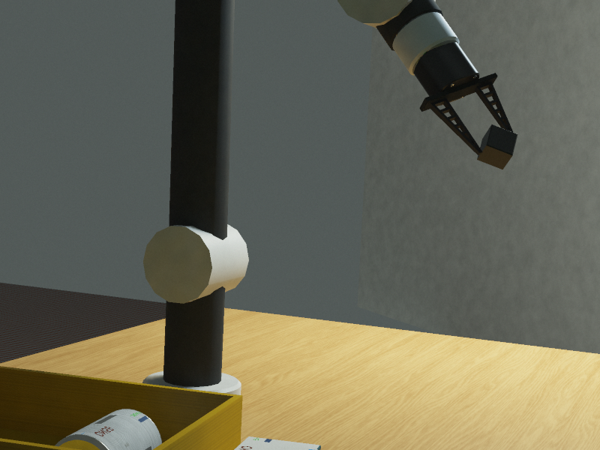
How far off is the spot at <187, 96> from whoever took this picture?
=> 134 centimeters.
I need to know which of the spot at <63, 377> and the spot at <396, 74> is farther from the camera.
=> The spot at <396, 74>.
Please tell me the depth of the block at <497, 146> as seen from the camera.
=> 121 centimeters.
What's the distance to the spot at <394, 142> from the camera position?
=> 596 centimeters.
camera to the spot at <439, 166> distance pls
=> 556 centimeters.
